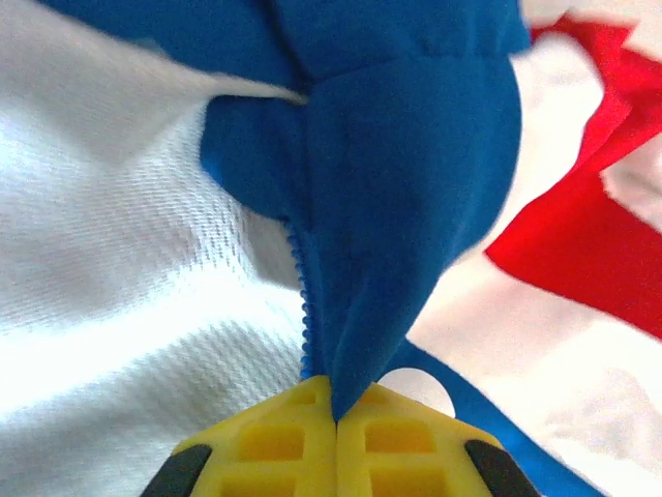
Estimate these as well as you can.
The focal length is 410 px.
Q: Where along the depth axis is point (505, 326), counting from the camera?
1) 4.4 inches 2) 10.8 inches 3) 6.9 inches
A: 3
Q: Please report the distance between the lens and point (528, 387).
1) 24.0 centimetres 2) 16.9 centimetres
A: 2
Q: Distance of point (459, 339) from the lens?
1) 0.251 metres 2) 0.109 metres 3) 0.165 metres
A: 3
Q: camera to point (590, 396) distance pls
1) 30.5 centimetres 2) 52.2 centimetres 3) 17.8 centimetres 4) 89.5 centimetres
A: 3
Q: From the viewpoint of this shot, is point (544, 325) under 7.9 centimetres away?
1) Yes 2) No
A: 2
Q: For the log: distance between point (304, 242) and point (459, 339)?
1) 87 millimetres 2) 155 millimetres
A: 1
